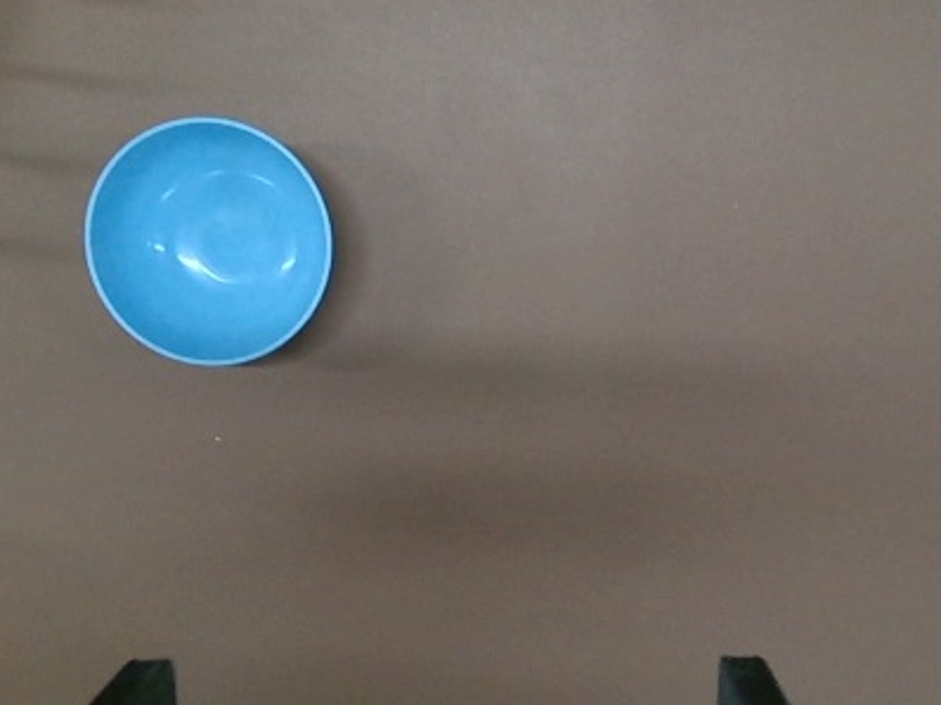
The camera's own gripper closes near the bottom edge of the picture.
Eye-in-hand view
Right or left: which way to slide the gripper toward the blue bowl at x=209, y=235? Answer in JSON.
Answer: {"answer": "left"}
What's the forward offset of the blue bowl from the fingertips along the tool axis in inches? Answer in JSON.
Answer: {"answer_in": 14.9}
